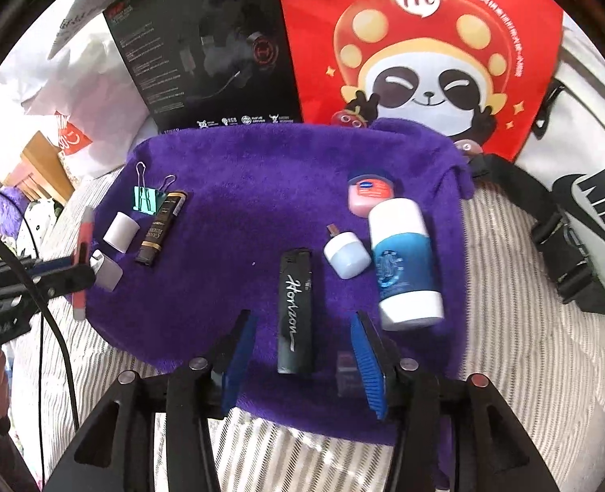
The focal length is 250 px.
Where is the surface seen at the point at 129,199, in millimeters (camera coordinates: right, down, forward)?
(-196, -55, 228)

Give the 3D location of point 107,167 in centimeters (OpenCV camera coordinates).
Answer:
(-30.3, -12.5, 28.3)

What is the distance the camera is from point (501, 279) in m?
0.144

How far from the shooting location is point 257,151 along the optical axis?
0.720 feet

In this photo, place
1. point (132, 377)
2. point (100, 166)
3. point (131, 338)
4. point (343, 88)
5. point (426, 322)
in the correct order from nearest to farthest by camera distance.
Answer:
point (132, 377), point (426, 322), point (131, 338), point (343, 88), point (100, 166)

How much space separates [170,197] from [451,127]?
0.268 m

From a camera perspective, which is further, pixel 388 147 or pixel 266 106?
pixel 266 106

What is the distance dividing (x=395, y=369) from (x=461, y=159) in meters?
0.159

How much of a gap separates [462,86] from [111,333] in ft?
1.139

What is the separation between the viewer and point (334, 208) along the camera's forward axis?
189 mm

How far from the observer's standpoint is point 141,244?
0.623 ft

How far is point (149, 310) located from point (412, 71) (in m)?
0.283

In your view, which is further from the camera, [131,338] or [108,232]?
[108,232]

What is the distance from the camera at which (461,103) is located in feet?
0.495

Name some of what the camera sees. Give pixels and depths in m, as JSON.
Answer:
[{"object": "black lighter", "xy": [296, 310], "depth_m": 0.142}]

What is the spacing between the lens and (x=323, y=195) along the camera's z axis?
19.6 centimetres

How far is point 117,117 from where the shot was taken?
22.8 centimetres

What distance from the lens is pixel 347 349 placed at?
13.7 centimetres
